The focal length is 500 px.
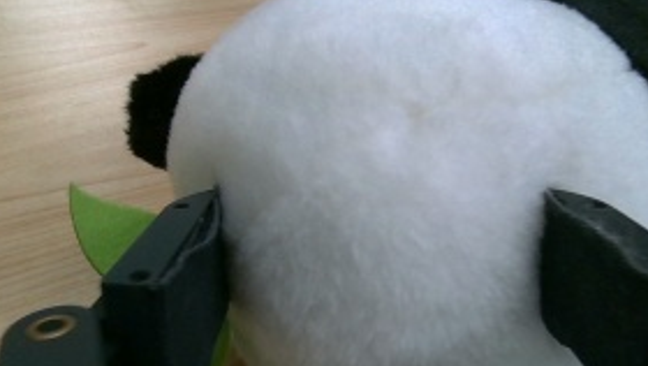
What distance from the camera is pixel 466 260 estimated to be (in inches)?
3.44

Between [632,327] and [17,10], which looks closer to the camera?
[632,327]

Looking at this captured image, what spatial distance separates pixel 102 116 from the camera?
204 millimetres

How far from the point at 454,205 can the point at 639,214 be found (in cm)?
3.3

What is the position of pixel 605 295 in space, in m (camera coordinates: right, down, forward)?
(0.041, 0.016, 0.071)

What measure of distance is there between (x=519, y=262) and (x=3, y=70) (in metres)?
0.211

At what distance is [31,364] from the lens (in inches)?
2.36

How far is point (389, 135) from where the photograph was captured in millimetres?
102

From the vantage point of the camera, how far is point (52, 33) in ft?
0.745

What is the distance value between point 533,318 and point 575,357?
0.011m

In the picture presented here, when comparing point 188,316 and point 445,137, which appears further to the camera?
point 445,137

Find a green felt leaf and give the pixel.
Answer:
(107, 223)

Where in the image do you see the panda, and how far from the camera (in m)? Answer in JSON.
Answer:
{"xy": [420, 172], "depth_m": 0.099}

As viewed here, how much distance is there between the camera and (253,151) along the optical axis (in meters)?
0.095

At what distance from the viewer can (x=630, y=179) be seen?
91 mm

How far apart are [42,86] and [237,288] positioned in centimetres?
15.8

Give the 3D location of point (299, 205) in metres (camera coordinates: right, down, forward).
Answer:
(-0.004, 0.004, 0.088)

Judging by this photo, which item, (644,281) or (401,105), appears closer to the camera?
(644,281)

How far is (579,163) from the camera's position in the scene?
89 millimetres
